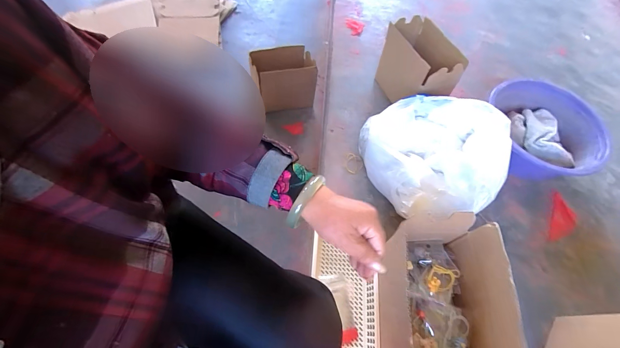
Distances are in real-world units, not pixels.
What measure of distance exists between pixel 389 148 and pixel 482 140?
0.211 metres

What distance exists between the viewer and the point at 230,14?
128.7 cm

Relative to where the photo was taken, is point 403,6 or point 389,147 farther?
point 403,6

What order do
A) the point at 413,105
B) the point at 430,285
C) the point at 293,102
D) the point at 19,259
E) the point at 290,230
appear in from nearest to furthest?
the point at 19,259
the point at 430,285
the point at 413,105
the point at 290,230
the point at 293,102

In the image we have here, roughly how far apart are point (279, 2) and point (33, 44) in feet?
4.755

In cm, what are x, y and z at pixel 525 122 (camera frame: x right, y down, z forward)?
(57.2, -13.5, 76.4)

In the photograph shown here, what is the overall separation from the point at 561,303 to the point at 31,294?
0.864m

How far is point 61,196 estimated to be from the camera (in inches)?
6.87

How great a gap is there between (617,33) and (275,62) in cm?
128.9

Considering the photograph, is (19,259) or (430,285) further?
(430,285)

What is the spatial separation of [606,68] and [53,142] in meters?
1.426

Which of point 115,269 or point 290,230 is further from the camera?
point 290,230

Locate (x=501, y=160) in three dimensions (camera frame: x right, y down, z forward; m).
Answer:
(0.407, -0.028, 0.613)

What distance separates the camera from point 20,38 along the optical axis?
15.5 cm

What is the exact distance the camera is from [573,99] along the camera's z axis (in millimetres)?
739

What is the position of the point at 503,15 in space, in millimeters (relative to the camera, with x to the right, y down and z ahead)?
(731, -602, 1091)

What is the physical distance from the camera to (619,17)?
3.773 ft

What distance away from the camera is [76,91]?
17.6 centimetres

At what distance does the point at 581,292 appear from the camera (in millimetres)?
633

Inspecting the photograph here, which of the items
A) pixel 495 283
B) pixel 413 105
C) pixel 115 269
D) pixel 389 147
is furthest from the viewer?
pixel 413 105

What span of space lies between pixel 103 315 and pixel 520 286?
761mm

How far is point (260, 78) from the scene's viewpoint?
909 millimetres

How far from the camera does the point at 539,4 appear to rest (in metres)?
1.133
